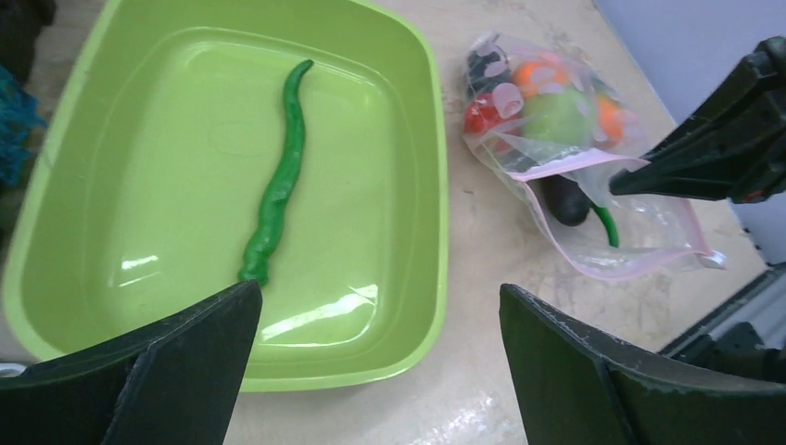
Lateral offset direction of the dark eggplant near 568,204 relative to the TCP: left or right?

right

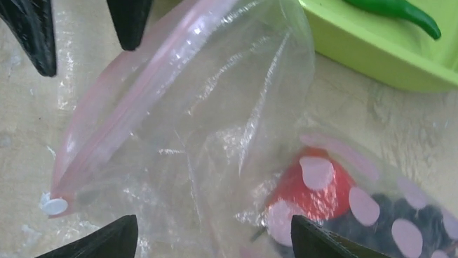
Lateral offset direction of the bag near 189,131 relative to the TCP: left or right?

left

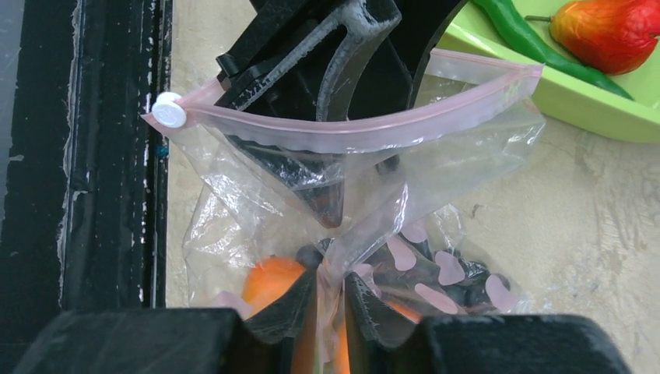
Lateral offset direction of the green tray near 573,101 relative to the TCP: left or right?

right

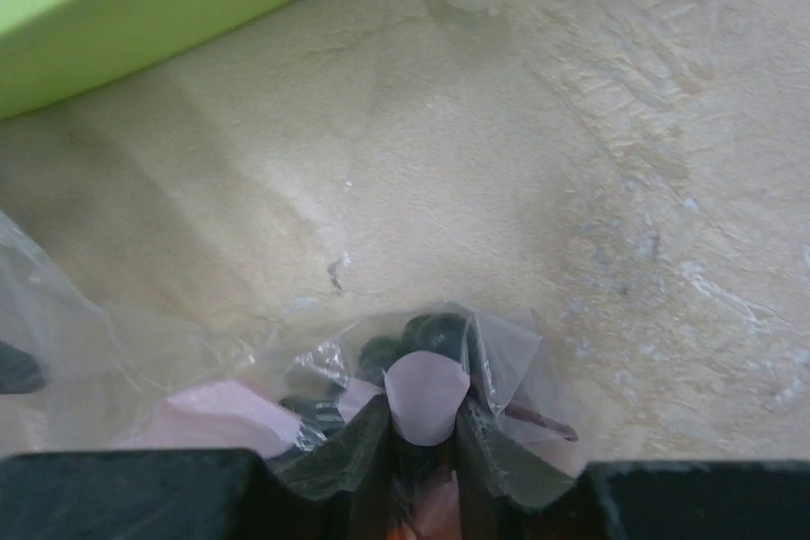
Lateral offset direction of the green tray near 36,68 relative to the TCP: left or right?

left

